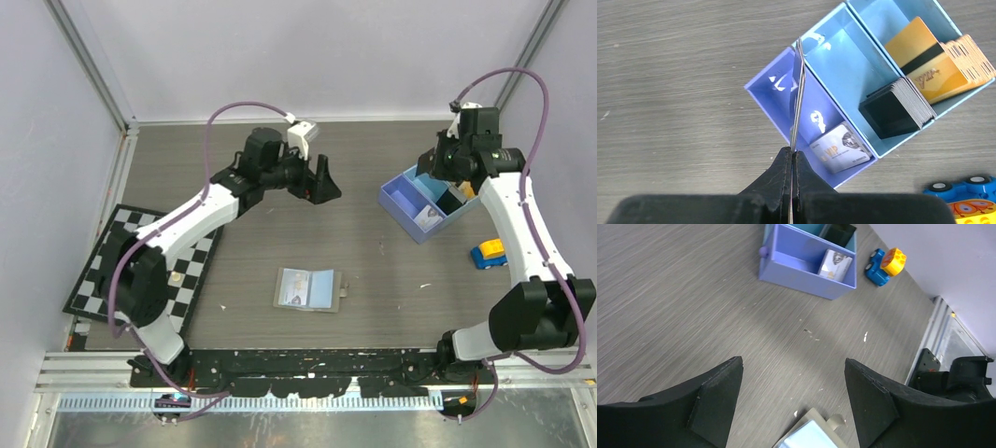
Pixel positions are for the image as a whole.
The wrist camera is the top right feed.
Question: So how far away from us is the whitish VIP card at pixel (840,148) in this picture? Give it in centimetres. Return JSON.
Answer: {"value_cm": 31.1}

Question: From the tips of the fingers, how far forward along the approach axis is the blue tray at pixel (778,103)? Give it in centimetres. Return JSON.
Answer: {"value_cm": 17.3}

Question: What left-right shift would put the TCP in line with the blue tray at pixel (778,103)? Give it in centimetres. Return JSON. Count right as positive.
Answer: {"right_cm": -2.6}

